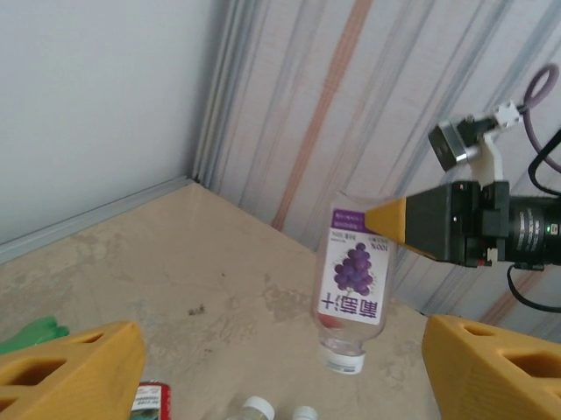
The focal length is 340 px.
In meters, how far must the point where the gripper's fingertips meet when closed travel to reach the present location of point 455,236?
0.22

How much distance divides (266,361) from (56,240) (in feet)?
1.35

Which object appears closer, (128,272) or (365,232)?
(365,232)

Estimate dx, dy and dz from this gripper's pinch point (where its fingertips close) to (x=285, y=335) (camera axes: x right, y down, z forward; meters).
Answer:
(0.013, 0.178, 0.472)

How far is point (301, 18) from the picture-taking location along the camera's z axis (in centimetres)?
70.4

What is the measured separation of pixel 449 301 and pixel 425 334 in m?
0.77

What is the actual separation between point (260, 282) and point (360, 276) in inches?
15.02

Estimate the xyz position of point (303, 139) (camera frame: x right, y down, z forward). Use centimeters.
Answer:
(6.2, -15.7, 78.9)

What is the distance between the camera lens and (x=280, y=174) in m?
0.84

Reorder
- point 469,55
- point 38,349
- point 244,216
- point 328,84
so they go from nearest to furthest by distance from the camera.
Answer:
point 38,349 < point 469,55 < point 328,84 < point 244,216

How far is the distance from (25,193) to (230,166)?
0.45m

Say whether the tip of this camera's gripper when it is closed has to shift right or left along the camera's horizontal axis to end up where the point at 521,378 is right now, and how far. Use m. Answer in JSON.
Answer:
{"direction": "right", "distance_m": 0.042}

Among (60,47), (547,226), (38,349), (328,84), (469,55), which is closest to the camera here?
(38,349)

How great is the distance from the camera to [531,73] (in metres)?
0.57

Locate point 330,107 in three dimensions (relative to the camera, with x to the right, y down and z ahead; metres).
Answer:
(0.115, -0.218, 0.739)

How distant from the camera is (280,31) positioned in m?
0.73

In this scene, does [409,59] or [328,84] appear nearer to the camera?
[409,59]

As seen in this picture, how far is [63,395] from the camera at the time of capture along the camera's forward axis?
0.205 feet

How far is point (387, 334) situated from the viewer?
0.64m

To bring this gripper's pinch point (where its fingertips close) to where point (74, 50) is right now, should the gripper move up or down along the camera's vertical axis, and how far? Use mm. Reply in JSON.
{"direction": "up", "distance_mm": 289}

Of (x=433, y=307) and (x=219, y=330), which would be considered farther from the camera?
(x=433, y=307)

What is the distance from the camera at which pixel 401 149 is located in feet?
2.30

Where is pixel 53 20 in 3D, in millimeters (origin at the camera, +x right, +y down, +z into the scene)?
(-331, -277, 499)

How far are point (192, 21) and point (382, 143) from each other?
1.582 feet

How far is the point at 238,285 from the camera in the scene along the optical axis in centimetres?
62.8

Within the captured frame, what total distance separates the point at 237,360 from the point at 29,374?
18.42 inches

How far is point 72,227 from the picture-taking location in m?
0.62
